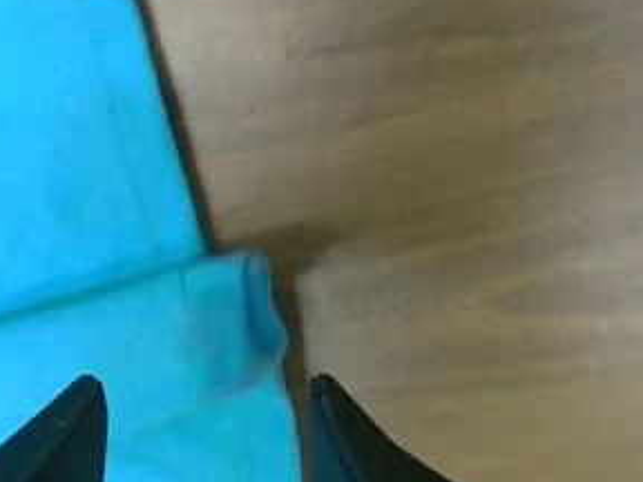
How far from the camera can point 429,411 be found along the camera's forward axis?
189 mm

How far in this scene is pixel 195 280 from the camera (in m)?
0.174

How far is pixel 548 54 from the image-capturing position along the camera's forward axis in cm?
16.2

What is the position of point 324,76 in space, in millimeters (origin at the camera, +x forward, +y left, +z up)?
(170, 0, 31)

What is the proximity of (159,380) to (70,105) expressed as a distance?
61 millimetres

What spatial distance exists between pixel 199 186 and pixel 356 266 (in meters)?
0.036

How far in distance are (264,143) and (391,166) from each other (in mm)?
26

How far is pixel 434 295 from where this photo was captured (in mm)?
181

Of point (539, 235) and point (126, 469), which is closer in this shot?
point (539, 235)

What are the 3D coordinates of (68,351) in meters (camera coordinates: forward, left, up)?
(0.193, 0.057, -0.025)

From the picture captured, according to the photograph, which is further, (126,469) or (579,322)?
(126,469)

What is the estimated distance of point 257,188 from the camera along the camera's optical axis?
0.180 metres

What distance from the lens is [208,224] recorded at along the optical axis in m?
0.184

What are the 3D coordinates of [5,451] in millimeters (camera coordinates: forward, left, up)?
(105, 39, -26)

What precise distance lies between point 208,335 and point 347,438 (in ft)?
0.225

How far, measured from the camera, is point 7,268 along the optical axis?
19.6cm

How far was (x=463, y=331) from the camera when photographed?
18.2 cm

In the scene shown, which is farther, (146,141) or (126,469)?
(126,469)

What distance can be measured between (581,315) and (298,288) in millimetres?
57

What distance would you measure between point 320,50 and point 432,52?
0.068 ft

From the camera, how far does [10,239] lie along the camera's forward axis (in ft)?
0.634
